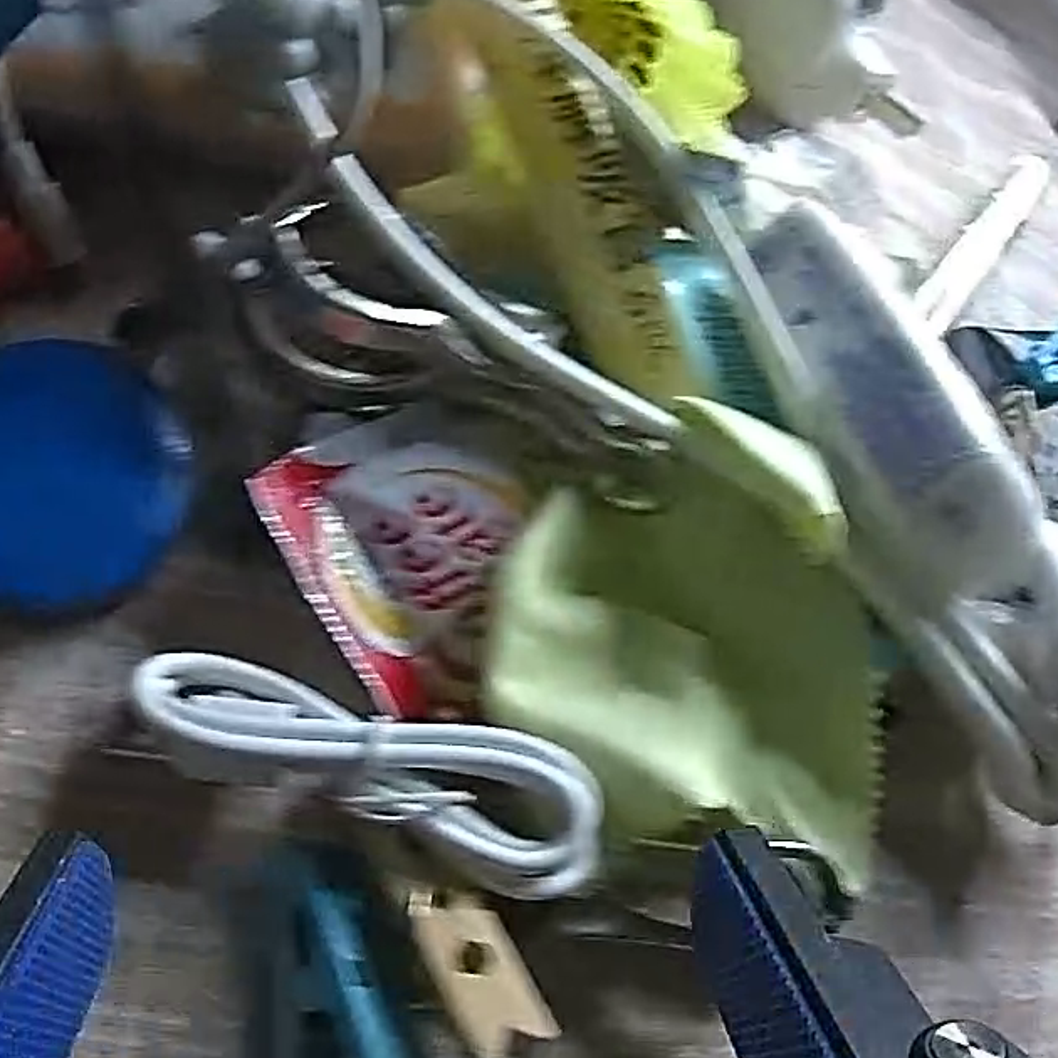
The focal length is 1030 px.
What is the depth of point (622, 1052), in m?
0.186
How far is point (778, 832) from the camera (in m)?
0.184
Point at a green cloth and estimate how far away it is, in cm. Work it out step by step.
Position in the image: (697, 647)
Opposite edges: (667, 842), (723, 406)
Span in pixels = sqrt((723 - 667)^2 + (842 - 406)^2) = 440 px
Real span ≈ 8.2 cm
Depth = focal length * real span / span in pixels = 1030 * 8.2 / 440 = 19.2 cm
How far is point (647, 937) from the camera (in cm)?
18.5
